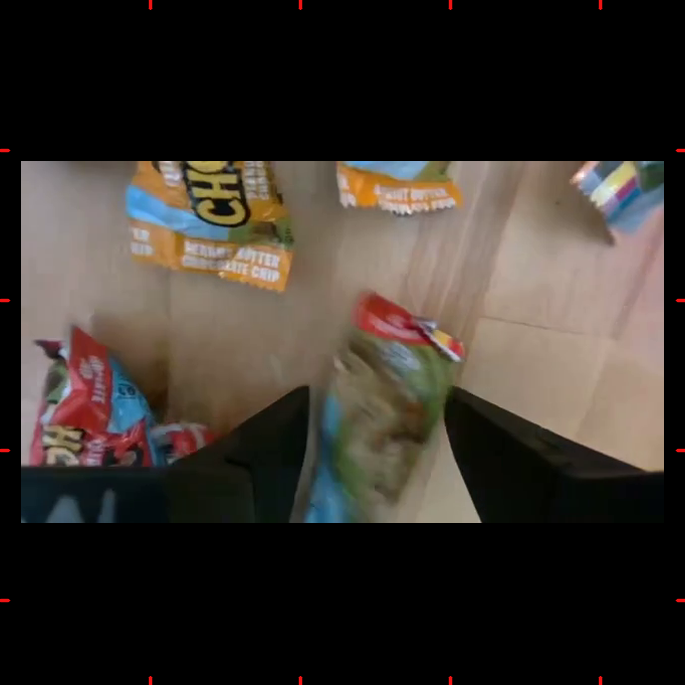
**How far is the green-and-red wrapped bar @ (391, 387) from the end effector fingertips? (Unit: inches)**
0.7

